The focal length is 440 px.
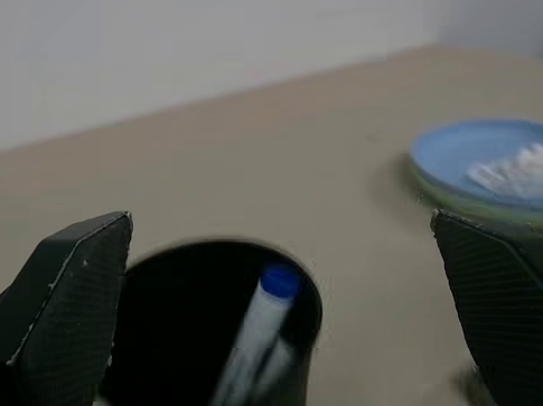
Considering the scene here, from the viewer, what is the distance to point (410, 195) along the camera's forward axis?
399mm

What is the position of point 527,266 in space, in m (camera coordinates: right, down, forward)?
(0.041, 0.010, 0.073)

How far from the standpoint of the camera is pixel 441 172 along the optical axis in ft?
1.347

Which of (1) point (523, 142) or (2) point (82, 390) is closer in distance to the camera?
(2) point (82, 390)

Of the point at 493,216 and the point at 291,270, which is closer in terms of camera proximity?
the point at 291,270

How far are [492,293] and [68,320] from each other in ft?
0.238

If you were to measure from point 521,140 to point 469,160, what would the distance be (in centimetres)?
7.7

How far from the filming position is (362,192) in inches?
16.11

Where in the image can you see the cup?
[211,365]

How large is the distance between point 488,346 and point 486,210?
0.304m

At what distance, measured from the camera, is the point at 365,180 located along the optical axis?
43.1 centimetres

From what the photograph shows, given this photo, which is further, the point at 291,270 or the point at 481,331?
the point at 291,270

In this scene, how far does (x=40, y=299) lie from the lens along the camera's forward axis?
0.062 m

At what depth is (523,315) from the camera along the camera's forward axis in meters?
0.074

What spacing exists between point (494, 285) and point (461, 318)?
0.054 feet

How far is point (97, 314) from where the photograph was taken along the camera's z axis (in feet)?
0.255

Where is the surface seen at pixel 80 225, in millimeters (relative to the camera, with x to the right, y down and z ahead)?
(-38, 4, 86)

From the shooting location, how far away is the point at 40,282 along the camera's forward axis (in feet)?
0.213
